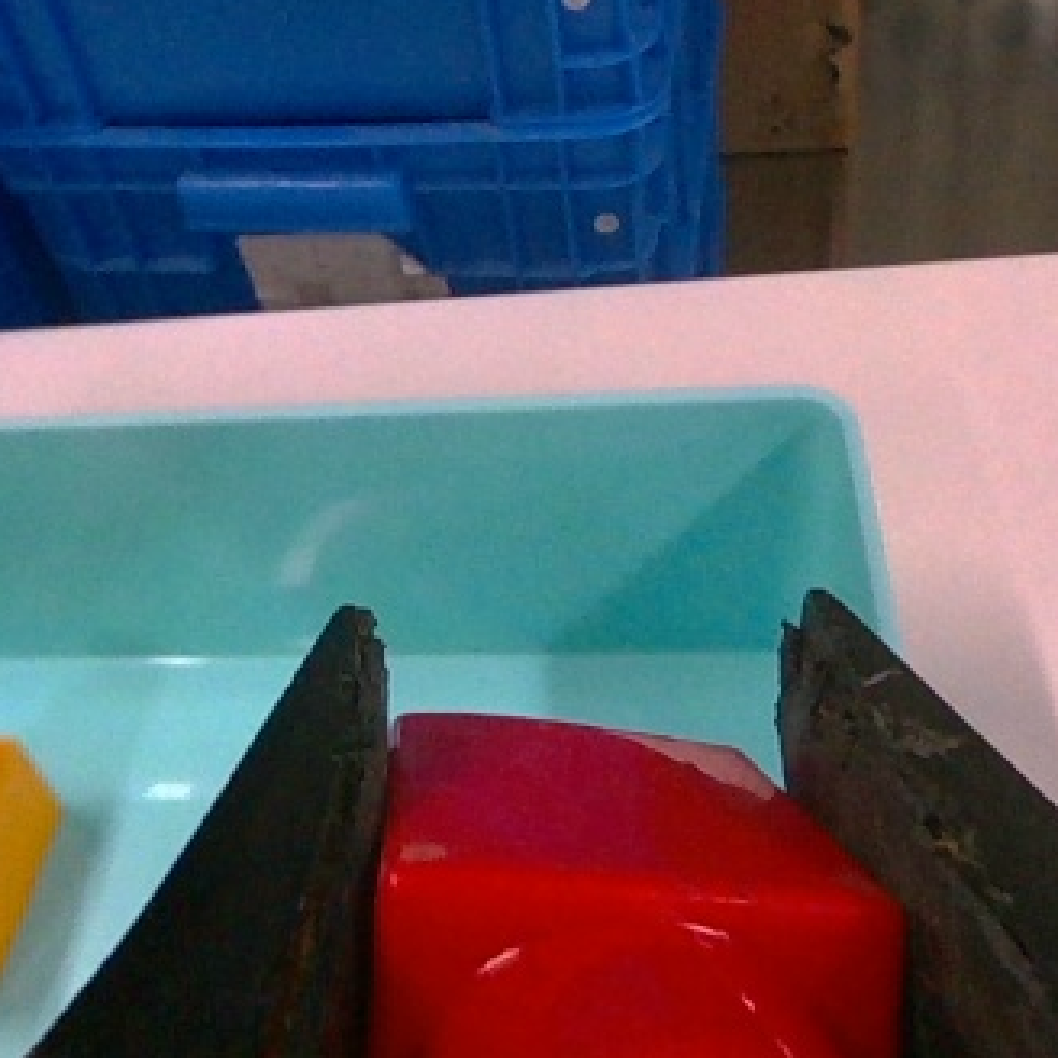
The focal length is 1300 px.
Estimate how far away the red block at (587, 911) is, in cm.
7.9
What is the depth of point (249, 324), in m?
0.543
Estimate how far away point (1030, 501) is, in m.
0.416
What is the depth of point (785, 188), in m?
1.043
